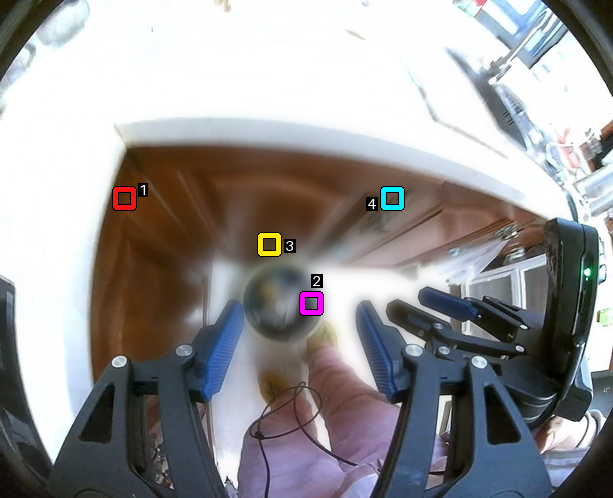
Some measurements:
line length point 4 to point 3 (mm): 323
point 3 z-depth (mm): 535
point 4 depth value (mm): 276
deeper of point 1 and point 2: point 2
